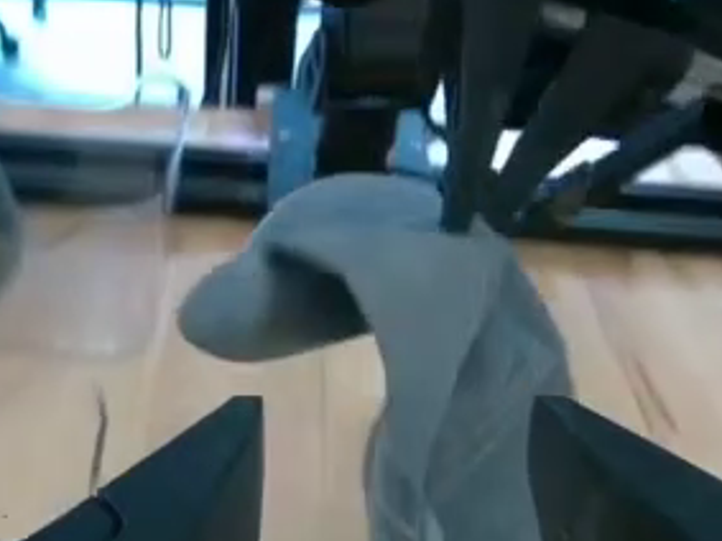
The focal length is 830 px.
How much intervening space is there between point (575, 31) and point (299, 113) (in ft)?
1.546

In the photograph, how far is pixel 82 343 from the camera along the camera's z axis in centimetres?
47.7

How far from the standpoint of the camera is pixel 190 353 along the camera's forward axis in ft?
1.595

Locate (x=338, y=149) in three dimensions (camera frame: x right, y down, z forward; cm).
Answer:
(-1.8, -8.7, 59.6)

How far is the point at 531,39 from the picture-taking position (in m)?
0.231

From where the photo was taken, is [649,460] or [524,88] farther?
[524,88]

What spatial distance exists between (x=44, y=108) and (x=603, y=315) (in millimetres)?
467

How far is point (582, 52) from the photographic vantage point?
235 millimetres

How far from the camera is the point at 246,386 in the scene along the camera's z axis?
0.470 m

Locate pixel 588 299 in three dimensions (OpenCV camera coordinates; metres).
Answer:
(0.157, 0.021, 0.587)

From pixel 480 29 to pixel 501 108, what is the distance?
0.022 meters

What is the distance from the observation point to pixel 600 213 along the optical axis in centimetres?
64.7

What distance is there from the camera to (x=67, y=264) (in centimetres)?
53.2

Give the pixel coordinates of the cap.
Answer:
(434, 386)

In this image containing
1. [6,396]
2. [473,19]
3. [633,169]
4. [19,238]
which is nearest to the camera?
[473,19]

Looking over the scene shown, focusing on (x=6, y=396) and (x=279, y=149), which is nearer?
(x=6, y=396)

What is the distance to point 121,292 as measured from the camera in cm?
51.6

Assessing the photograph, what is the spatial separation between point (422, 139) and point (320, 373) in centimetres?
20.7
